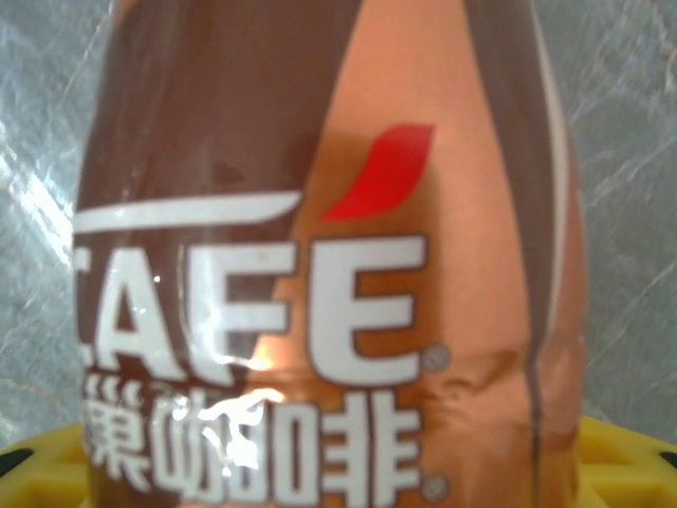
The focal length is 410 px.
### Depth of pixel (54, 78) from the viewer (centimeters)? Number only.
7.7

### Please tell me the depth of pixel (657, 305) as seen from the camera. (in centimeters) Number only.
9.1

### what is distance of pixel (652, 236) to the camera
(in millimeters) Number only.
87

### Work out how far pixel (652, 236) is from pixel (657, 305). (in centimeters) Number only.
1.6

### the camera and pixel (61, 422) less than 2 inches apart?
no

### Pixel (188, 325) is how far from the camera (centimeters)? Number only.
5.0

